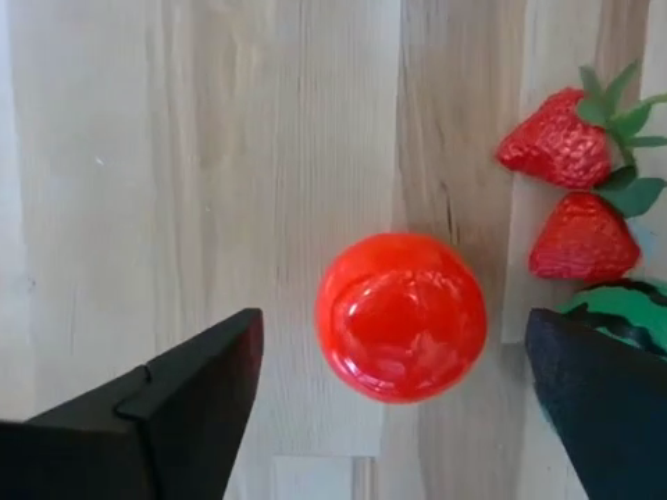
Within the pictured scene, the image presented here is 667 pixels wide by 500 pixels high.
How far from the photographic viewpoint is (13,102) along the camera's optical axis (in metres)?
0.17

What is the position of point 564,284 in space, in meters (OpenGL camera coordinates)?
(0.088, -0.013, -0.165)

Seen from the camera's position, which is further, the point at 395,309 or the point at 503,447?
the point at 503,447

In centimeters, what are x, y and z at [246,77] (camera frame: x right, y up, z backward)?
(-3.0, 6.1, -16.1)

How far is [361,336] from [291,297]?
0.146 ft

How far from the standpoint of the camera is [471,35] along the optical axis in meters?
0.16

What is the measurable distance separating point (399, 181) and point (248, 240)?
6.0 centimetres

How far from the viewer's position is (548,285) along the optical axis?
0.545 feet

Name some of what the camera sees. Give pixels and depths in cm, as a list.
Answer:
- red tomato (400, 315): 13.3 cm

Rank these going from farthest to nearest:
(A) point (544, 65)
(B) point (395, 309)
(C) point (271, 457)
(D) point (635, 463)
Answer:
(C) point (271, 457), (A) point (544, 65), (B) point (395, 309), (D) point (635, 463)

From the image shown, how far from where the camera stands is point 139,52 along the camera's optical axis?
0.532ft

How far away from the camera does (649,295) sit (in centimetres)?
12.9

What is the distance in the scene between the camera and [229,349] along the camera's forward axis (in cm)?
8.4

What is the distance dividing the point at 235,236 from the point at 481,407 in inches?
4.57

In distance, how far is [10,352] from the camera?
179 millimetres

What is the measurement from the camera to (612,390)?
0.240 feet

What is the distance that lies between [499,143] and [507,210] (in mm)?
25

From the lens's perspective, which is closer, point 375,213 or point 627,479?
point 627,479
